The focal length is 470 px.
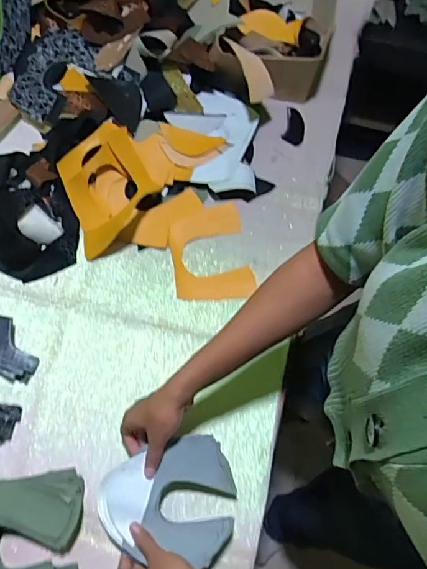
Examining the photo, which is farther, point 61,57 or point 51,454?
point 61,57

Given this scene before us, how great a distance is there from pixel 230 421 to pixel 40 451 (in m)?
0.262

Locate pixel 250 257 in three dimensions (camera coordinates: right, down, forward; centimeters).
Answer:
(5.7, -4.2, 73.6)

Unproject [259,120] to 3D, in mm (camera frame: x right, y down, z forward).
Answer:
(77, -281, 811)

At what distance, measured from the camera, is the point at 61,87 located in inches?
31.54

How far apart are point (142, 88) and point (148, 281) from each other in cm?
33.3

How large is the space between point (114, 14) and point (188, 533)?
2.625ft

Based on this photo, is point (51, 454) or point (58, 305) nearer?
point (51, 454)

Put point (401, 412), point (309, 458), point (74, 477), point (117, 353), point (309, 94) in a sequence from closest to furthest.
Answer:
point (401, 412) < point (74, 477) < point (117, 353) < point (309, 94) < point (309, 458)

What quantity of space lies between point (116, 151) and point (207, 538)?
55.3cm

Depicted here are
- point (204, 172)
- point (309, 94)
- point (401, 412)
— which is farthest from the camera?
point (309, 94)

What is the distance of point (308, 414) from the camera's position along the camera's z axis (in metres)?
1.336

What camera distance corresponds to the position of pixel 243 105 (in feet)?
2.643

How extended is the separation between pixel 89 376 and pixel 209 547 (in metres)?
0.272

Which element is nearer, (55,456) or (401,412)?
(401,412)

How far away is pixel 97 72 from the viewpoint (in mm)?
802

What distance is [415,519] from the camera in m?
0.291

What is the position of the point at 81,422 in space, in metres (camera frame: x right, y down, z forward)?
(-0.183, 0.191, 0.633)

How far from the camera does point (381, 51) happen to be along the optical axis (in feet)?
4.408

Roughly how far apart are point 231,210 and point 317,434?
822 mm

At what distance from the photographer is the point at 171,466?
1.864 ft

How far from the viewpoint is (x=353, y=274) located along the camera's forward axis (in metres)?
0.432

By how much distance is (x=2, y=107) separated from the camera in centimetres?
80.1
